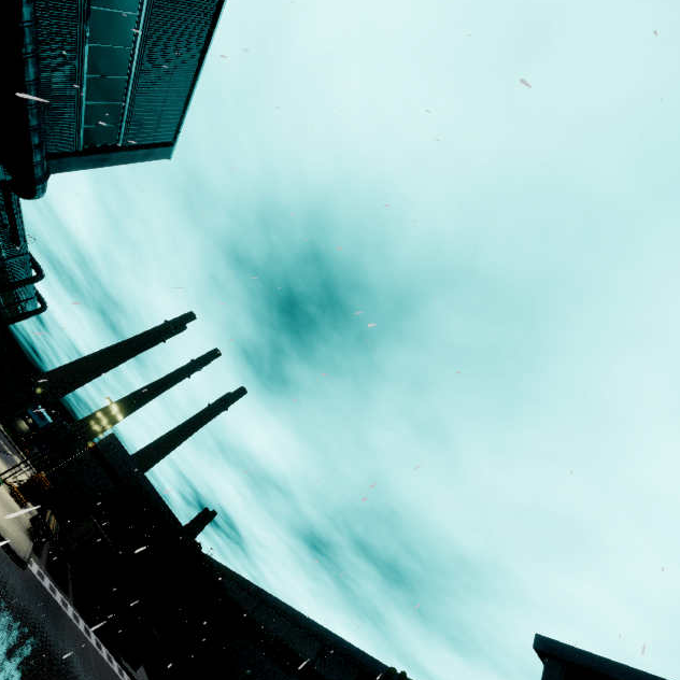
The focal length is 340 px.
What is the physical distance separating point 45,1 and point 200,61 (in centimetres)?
521

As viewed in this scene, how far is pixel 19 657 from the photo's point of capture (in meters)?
14.4

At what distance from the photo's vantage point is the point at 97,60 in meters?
11.3

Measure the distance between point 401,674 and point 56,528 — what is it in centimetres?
3348

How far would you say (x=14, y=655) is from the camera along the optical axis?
1409cm

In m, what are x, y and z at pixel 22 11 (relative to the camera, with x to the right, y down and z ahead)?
(-7.27, -7.53, 7.91)

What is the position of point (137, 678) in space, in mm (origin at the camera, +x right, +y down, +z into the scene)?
(-16705, 27897, 28599)

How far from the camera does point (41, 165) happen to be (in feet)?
39.9

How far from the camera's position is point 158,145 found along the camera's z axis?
1622cm

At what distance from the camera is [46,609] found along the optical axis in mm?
21556

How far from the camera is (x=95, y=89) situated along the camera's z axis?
12179 mm

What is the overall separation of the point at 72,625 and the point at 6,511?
1140cm

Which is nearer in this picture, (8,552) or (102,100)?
(102,100)

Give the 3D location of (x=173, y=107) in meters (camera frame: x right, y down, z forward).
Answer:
(-7.12, -9.99, 14.77)

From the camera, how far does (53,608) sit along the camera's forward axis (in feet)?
75.0

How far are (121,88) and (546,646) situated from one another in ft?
105

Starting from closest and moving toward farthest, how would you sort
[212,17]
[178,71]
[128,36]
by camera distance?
1. [128,36]
2. [212,17]
3. [178,71]

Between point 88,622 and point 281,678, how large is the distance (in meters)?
16.6

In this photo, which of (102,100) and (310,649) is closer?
(102,100)

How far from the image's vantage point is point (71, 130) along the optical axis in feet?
42.6

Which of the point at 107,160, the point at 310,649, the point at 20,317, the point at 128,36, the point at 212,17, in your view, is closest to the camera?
the point at 128,36

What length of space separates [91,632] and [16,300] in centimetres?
5269

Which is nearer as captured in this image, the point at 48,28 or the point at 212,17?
the point at 48,28
